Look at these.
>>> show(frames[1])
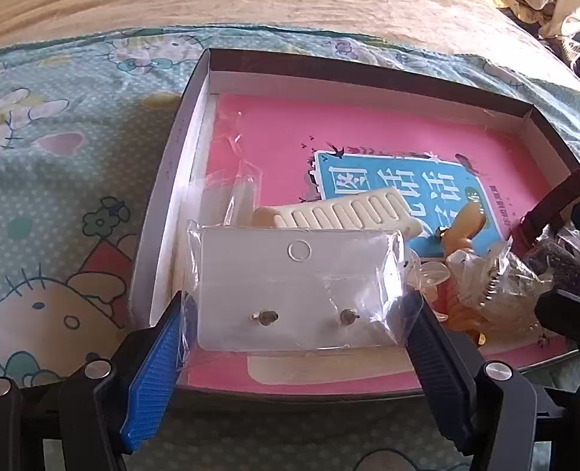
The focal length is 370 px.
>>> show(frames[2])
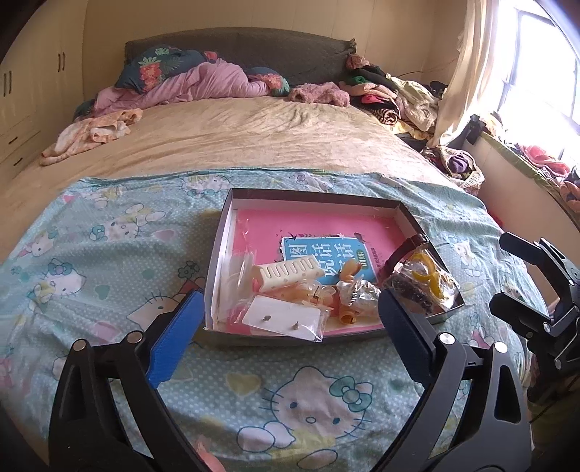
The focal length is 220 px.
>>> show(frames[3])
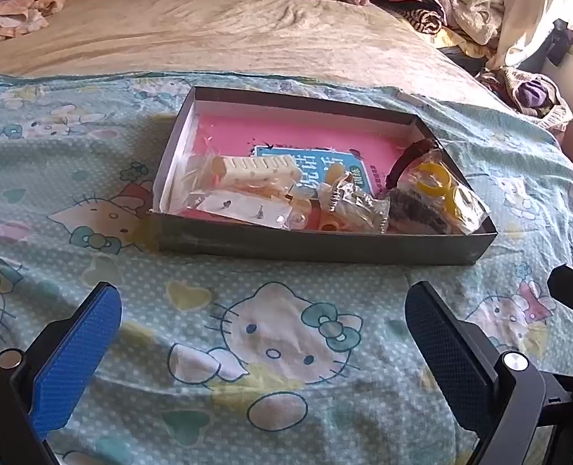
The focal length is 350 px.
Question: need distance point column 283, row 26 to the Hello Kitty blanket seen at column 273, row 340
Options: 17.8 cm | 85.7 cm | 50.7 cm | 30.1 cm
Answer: 85.7 cm

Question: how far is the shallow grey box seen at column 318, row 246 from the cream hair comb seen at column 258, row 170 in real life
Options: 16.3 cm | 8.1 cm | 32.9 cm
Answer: 8.1 cm

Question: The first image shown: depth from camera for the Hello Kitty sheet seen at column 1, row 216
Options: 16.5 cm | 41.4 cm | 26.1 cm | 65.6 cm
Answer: 16.5 cm

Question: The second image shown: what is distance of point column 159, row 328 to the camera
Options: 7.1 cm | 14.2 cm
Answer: 7.1 cm

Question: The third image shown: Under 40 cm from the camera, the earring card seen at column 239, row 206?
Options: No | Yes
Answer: Yes

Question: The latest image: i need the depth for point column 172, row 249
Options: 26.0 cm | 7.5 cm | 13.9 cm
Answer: 26.0 cm

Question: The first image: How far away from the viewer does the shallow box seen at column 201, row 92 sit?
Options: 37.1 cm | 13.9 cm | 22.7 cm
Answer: 22.7 cm

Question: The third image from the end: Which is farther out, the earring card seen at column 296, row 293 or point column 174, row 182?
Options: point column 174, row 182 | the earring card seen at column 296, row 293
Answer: point column 174, row 182

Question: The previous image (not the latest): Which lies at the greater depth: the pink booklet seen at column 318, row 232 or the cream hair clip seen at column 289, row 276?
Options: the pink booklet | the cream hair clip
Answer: the pink booklet

